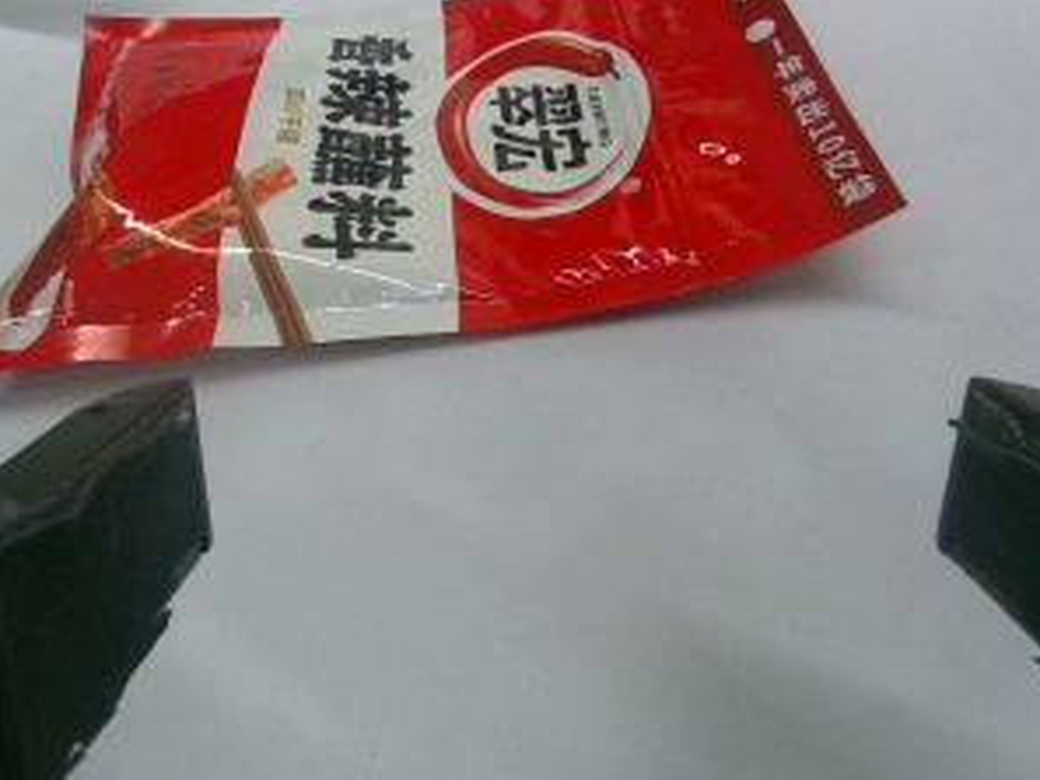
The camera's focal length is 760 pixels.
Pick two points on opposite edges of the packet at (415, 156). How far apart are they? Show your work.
Physical size ≈ 19.9 cm
Edges: (66, 206), (839, 97)
Apparent size = √((839 − 66)² + (206 − 97)²) = 781 px
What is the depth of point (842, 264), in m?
0.183
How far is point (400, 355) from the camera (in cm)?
18.5
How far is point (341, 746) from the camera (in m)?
0.135
